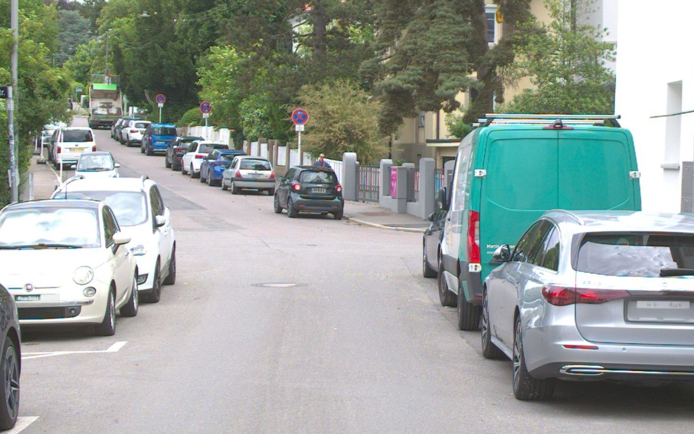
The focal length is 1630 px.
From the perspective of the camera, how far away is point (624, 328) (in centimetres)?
1166

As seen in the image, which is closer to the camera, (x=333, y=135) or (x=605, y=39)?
(x=605, y=39)

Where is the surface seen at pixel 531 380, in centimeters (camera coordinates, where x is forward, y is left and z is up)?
(1242, -141, -124)

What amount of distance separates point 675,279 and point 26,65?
38836mm

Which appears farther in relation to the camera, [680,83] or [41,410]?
[680,83]

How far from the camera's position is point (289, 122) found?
233ft

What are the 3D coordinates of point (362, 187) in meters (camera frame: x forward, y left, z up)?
(58.82, -0.56, 1.03)

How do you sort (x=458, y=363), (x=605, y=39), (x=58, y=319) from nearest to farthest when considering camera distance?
(x=458, y=363) < (x=58, y=319) < (x=605, y=39)

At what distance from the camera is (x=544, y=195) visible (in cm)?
1774

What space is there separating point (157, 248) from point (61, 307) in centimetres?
460

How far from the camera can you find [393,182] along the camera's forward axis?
55.7m

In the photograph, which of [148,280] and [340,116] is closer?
[148,280]

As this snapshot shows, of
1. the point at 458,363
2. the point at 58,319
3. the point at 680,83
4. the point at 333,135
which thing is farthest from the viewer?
the point at 333,135

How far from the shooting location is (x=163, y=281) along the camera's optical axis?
21.9m

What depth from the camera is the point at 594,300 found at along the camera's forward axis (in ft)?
38.3

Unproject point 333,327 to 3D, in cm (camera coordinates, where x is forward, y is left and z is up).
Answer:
(1850, 15, -125)

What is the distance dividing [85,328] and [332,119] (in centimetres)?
4778

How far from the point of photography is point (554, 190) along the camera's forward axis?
1771cm

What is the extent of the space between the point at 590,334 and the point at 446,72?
35509mm

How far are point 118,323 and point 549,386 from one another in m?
6.68

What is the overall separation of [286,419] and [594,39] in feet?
109

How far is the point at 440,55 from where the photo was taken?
153 ft

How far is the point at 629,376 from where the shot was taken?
38.4ft
